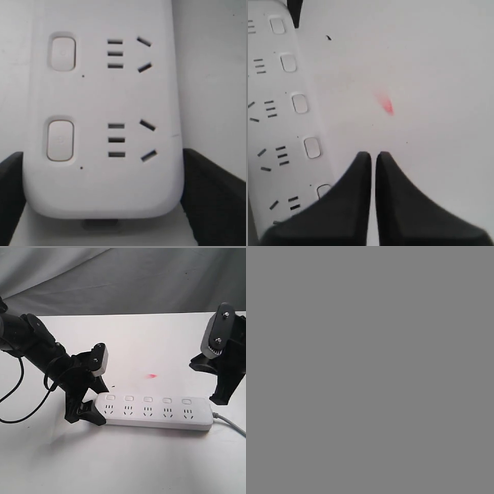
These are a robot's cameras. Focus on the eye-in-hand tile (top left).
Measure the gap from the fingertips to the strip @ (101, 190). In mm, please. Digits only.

19

